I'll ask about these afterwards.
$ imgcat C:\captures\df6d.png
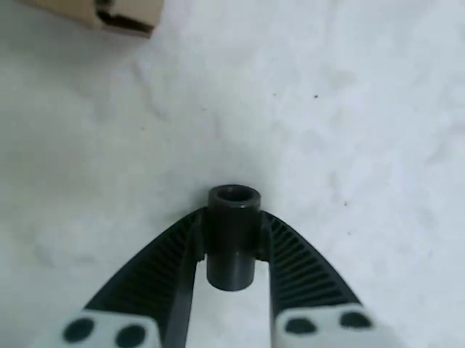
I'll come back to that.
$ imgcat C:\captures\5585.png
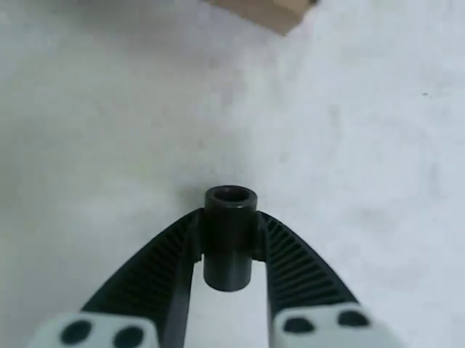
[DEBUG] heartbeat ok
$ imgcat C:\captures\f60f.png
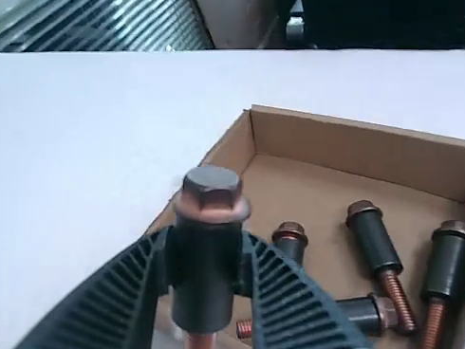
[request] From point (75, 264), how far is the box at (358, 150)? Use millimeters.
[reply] 201 mm
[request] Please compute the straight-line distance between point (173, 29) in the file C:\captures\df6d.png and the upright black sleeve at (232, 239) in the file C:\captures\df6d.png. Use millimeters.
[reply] 75 mm
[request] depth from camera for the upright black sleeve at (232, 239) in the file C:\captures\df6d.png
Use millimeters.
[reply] 119 mm
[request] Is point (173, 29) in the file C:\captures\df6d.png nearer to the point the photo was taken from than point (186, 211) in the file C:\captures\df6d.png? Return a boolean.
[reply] True
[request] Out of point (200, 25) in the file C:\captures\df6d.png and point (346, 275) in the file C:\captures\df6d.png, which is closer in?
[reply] Point (200, 25) in the file C:\captures\df6d.png
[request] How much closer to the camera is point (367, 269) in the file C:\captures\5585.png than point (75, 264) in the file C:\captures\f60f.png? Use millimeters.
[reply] 142 mm
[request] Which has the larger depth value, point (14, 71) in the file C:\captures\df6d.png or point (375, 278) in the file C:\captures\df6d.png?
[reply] Point (375, 278) in the file C:\captures\df6d.png
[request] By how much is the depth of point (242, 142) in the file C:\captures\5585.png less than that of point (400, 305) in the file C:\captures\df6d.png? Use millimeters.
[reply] 22 mm
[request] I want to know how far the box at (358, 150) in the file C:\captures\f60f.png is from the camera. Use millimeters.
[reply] 275 mm
